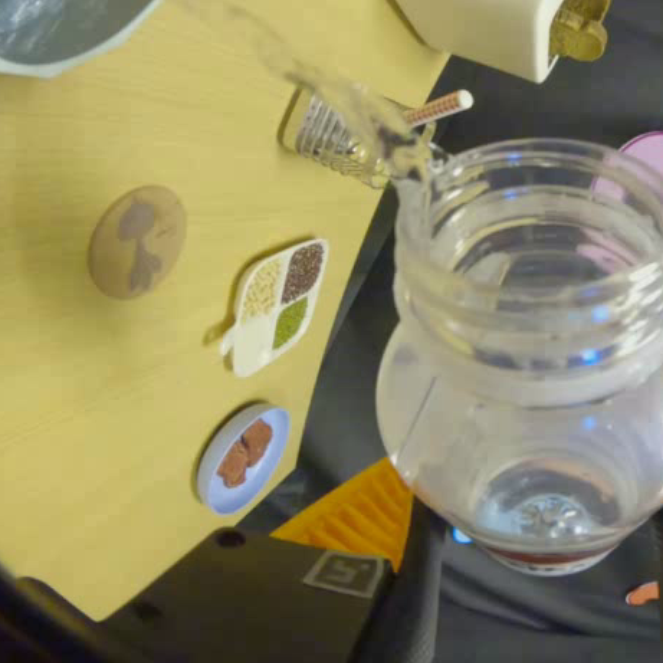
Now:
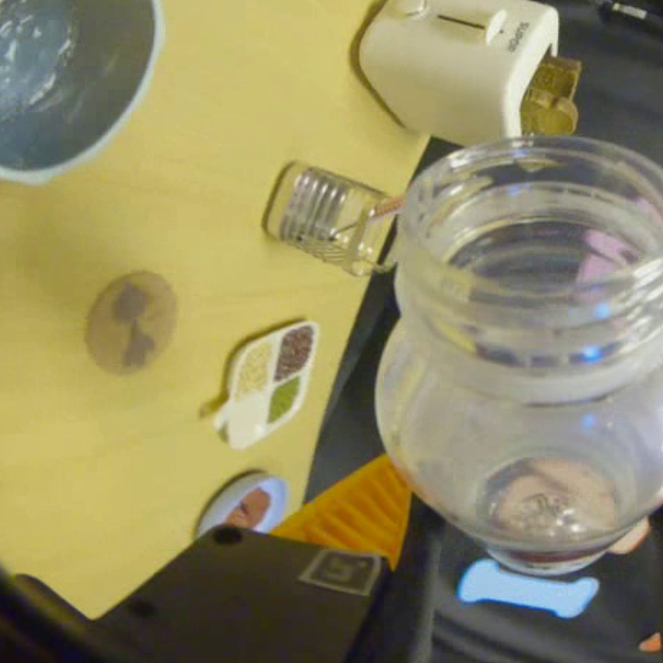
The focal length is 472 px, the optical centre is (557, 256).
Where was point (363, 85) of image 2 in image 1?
[387, 2]
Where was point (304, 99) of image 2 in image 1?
[328, 14]
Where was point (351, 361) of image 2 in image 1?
[358, 282]
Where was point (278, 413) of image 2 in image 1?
[283, 337]
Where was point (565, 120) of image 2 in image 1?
[594, 43]
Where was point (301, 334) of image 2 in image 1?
[310, 252]
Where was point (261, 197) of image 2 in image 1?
[278, 109]
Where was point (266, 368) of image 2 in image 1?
[274, 289]
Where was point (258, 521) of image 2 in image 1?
[259, 455]
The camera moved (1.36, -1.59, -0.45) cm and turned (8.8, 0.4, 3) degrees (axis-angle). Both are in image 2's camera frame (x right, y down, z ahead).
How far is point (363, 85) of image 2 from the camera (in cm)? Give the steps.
In image 1: (387, 2)
Lens distortion: too large to triangulate
Depth by eye: about 41.7 cm
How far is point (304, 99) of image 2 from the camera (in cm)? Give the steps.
In image 1: (328, 14)
Lens distortion: too large to triangulate
Depth by eye: about 33.7 cm
